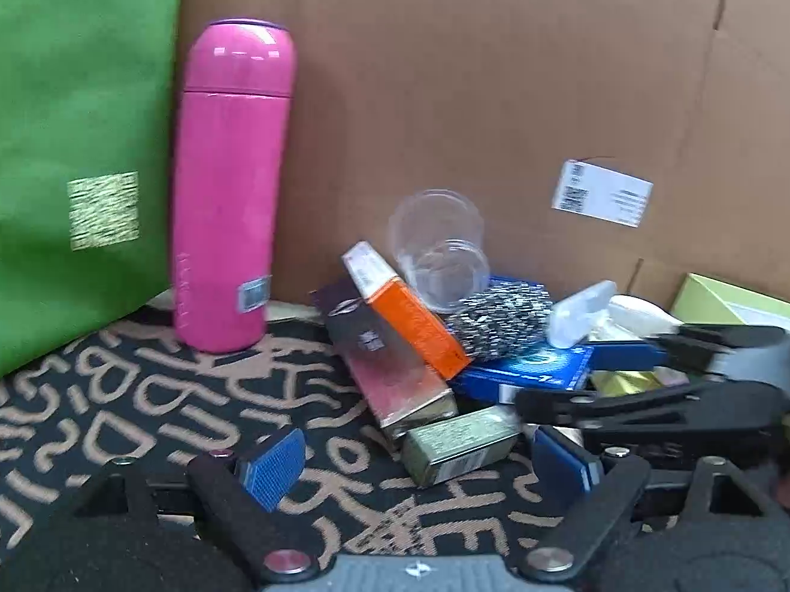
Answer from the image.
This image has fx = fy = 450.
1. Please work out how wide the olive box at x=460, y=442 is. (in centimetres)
2.8 centimetres or so.
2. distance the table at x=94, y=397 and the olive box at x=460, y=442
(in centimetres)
Straight line: 19.9 centimetres.
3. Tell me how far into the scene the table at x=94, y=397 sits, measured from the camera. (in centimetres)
Close to 19.5 centimetres.
